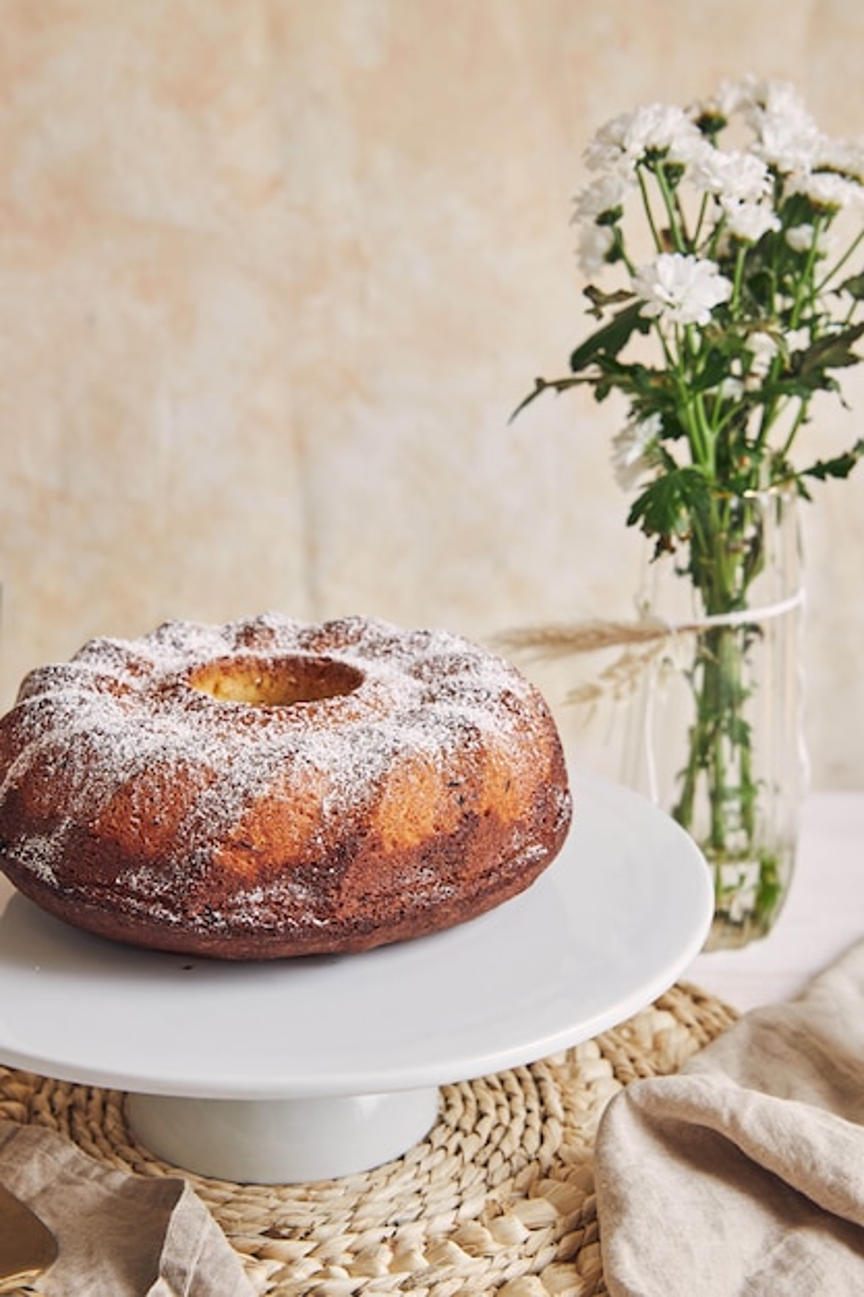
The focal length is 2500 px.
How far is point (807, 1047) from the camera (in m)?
1.08
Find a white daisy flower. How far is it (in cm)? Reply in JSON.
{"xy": [682, 289], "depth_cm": 108.8}
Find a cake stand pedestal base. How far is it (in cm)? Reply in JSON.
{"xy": [284, 1132], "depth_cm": 99.2}
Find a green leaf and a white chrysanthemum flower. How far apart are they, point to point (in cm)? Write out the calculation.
Green leaf: at (610, 336), depth ≈ 113.4 cm
White chrysanthemum flower: at (645, 137), depth ≈ 110.4 cm
Offset across the image ≈ 8.5 cm
Depth offset = 113.4 - 110.4 = 3.0 cm
Total distance = √(offset across the image² + depth offset²) = √(8.5² + 3.0²) = 9.0 cm
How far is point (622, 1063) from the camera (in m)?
1.10
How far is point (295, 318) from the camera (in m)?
1.46
